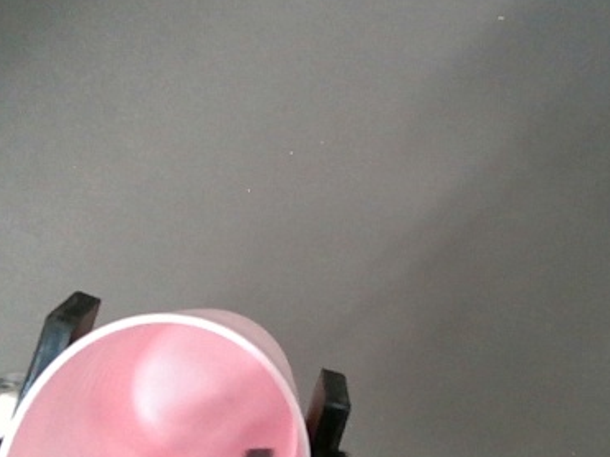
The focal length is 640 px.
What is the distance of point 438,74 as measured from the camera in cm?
42.9

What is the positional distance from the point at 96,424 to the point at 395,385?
36.7 centimetres

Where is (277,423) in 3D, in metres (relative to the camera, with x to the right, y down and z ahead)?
(-0.009, 0.063, 0.201)

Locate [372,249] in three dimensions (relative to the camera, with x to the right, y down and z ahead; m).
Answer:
(0.050, 0.016, 0.475)

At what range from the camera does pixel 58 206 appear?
482mm

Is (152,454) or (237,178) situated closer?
(152,454)

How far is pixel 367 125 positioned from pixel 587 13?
0.16 metres

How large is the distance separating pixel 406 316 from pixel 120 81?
0.27m

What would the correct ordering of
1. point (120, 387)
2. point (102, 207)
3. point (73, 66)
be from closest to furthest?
point (120, 387) → point (73, 66) → point (102, 207)

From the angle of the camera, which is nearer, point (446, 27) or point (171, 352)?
point (171, 352)

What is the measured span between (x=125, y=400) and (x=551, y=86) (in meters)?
0.35

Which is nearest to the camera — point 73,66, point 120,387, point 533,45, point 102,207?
point 120,387

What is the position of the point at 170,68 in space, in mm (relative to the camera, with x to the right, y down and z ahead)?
(-91, -108, 442)

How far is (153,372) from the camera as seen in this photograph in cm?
20.1

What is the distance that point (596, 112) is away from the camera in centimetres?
42.9

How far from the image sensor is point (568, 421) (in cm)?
51.3

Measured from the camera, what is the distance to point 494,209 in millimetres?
457

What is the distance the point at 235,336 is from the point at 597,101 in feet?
1.23

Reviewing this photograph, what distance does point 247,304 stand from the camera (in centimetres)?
49.8

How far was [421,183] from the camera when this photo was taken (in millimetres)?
454

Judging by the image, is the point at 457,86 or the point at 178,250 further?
the point at 178,250

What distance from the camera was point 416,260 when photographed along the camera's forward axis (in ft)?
1.56
